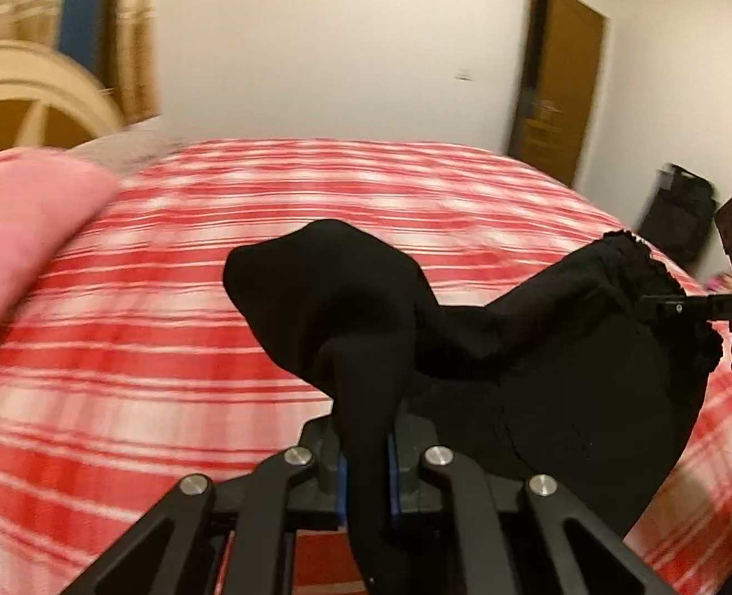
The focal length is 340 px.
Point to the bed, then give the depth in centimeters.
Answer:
[156,370], 26.2 centimeters

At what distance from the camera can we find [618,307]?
0.195 meters

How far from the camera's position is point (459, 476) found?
0.069 meters

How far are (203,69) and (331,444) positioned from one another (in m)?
2.247

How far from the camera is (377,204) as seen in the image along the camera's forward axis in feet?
2.139

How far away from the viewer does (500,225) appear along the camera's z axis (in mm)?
620

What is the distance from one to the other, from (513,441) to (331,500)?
10.5cm

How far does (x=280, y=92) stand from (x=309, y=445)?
7.174 ft

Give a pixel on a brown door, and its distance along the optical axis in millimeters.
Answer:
[555,77], 1810 millimeters

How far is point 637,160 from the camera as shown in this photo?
1.855 metres

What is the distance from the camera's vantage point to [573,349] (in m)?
0.174

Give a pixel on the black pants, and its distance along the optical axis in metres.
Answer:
(543, 370), 0.163 metres

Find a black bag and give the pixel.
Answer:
(682, 215)

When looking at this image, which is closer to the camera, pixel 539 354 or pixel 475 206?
pixel 539 354

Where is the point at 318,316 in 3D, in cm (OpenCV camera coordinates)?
(-1.7, 0.6, 11.6)

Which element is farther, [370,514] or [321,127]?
[321,127]

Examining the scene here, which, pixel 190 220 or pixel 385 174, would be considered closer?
pixel 190 220

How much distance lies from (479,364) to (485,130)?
100.80 inches

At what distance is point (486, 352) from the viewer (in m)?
0.155

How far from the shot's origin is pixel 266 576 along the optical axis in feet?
0.137

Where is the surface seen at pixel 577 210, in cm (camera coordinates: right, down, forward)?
(63.1, -26.4, 84.9)
